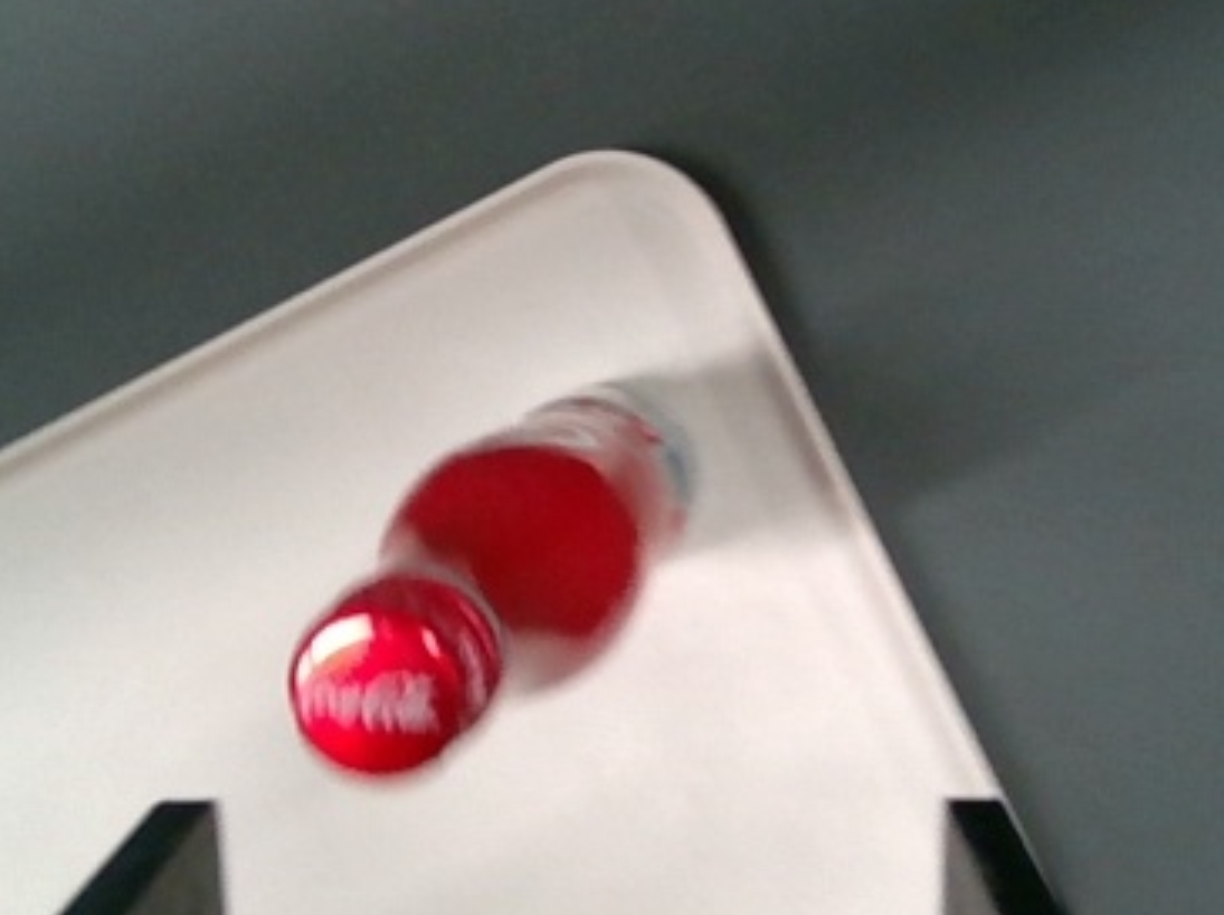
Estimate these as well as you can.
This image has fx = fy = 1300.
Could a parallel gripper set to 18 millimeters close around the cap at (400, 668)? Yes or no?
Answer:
no
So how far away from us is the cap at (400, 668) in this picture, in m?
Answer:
0.187 meters
